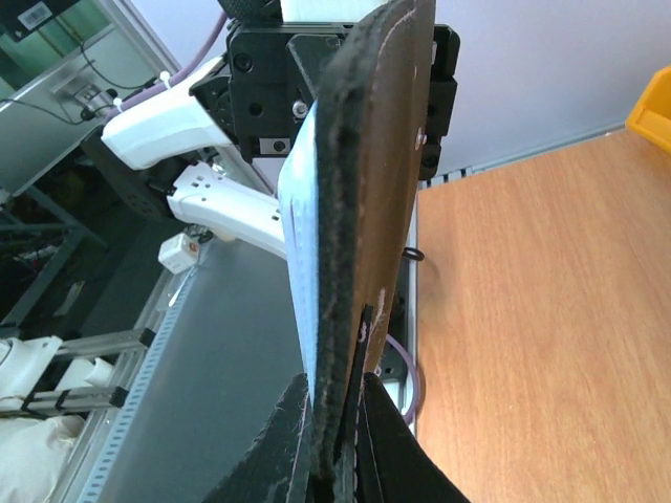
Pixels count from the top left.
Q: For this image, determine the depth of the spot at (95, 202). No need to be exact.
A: The spot at (95, 202) sits about 147 inches away.
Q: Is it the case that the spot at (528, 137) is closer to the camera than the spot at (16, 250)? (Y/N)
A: Y
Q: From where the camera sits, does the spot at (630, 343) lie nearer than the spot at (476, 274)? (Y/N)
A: Y
